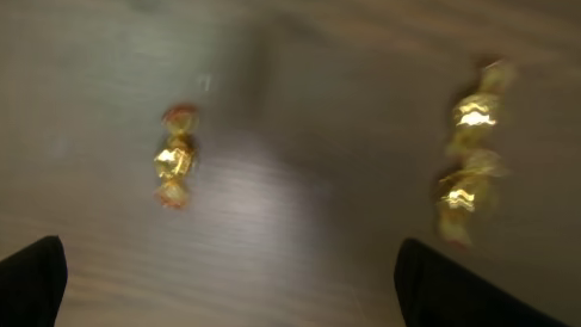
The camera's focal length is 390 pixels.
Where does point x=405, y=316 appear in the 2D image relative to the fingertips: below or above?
below

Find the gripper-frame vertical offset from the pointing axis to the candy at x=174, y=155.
0.052 m down

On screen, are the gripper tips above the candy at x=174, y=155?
no

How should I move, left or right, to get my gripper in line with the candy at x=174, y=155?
left

